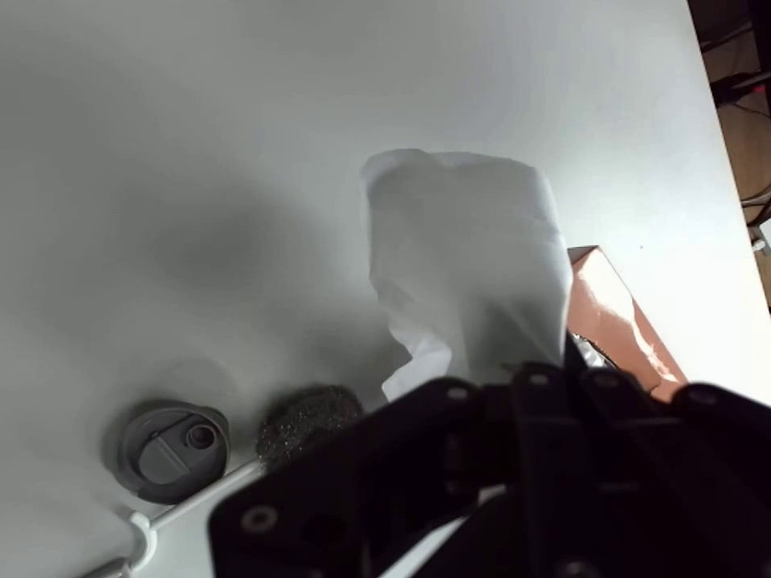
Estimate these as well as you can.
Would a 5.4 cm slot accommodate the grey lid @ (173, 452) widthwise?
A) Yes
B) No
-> B
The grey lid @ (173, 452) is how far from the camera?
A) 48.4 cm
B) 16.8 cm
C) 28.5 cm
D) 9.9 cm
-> A
